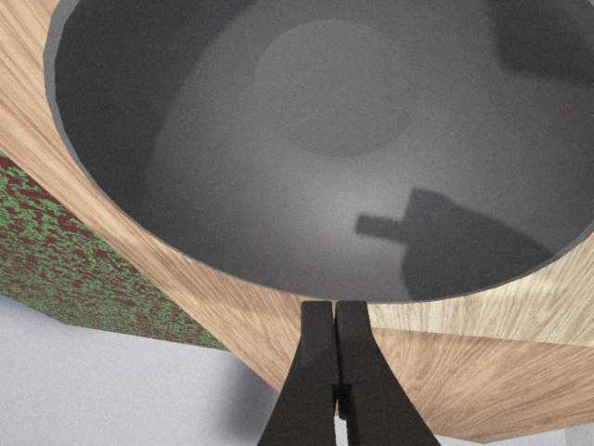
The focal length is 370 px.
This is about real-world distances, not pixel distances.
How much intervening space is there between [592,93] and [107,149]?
0.168 metres

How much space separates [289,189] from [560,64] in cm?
14.1

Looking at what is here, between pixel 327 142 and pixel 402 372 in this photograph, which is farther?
pixel 402 372

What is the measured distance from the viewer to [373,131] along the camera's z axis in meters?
0.183

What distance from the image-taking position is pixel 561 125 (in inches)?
4.74

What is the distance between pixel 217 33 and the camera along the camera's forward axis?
14.7 centimetres

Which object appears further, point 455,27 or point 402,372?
point 402,372

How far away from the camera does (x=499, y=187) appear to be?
0.160 meters

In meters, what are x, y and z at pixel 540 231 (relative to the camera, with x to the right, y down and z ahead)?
(0.095, 0.003, 0.143)

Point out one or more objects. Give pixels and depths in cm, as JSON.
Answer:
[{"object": "bowl", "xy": [337, 136], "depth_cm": 19.0}]

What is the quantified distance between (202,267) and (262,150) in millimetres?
221

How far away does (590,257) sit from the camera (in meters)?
0.245

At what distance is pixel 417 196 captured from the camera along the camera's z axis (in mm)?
197

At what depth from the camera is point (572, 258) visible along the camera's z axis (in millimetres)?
250

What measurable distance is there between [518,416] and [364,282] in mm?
780

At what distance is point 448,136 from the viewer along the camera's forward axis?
170mm

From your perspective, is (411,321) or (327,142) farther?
(411,321)

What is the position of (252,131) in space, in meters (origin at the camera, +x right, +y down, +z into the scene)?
(-0.024, -0.049, 0.196)
